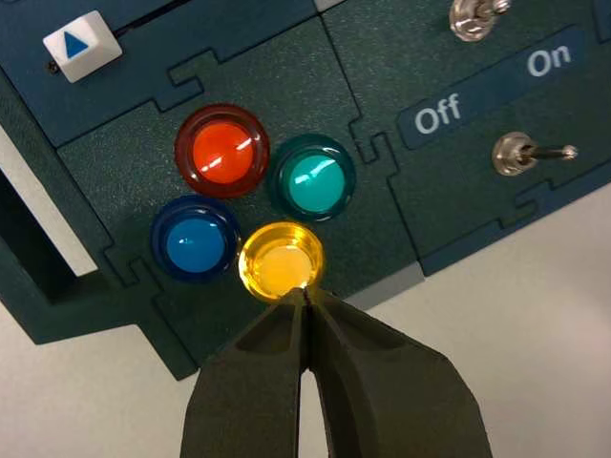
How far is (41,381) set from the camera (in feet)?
0.790

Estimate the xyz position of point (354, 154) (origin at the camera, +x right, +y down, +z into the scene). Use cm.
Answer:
(1.8, -2.8, 15.5)

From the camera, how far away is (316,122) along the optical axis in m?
0.149

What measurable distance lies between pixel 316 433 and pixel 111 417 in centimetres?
13.6

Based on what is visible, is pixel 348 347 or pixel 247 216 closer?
pixel 348 347

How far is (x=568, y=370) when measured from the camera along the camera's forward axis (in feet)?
1.055

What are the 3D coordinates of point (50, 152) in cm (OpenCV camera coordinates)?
(-8.5, -2.6, 13.2)

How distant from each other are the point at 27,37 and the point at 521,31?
0.553 feet

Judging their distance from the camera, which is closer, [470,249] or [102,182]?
[102,182]

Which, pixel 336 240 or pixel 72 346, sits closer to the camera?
pixel 336 240

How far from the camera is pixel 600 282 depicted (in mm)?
305

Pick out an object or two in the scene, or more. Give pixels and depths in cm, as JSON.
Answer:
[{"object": "yellow button", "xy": [281, 260], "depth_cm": 15.3}]

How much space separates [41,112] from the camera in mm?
129

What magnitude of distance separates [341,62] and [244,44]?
0.034 metres

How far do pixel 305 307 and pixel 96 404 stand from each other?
0.679 feet

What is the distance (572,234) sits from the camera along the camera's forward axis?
0.288 m

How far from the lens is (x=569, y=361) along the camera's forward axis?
12.56 inches

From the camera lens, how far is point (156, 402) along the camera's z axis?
0.845ft
